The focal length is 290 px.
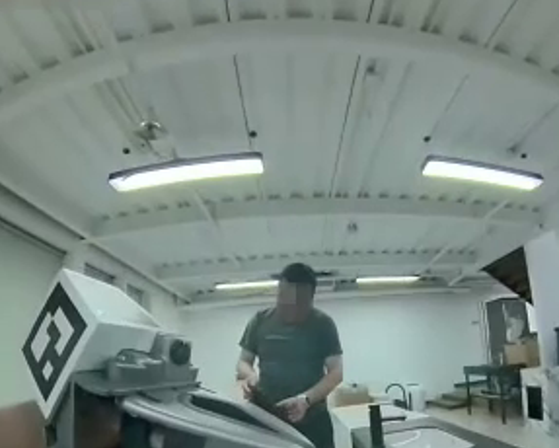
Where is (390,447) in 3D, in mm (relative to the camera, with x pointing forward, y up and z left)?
(836, -826, -400)

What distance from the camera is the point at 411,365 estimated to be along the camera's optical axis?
4.009m

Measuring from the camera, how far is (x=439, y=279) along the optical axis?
4.573 meters

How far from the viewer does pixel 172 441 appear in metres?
0.130

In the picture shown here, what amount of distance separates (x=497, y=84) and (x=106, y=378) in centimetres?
255.6

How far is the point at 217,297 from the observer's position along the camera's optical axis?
5084 millimetres

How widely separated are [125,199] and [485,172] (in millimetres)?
3427

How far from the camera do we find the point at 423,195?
127.38 inches

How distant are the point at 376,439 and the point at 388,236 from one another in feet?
11.651

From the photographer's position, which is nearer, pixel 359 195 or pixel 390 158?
pixel 390 158

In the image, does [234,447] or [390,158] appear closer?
[234,447]

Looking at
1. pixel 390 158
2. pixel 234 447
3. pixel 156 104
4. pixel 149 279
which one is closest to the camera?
pixel 234 447

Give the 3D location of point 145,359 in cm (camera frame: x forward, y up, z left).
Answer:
(17.8, -8.0, 9.2)

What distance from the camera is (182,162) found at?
2.291 m

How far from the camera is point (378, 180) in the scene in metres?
3.049

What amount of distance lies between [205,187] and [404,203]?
2.119m

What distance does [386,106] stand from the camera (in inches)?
86.43

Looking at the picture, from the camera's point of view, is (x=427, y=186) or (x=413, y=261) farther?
(x=413, y=261)

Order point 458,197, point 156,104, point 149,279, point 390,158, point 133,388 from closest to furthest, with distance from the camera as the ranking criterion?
point 133,388, point 156,104, point 390,158, point 458,197, point 149,279

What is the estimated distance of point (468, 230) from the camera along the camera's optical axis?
3.824 metres

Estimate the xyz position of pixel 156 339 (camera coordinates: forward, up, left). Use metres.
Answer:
(0.200, -0.076, 0.091)

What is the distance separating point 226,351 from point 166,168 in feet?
11.330

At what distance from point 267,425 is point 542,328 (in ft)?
15.149
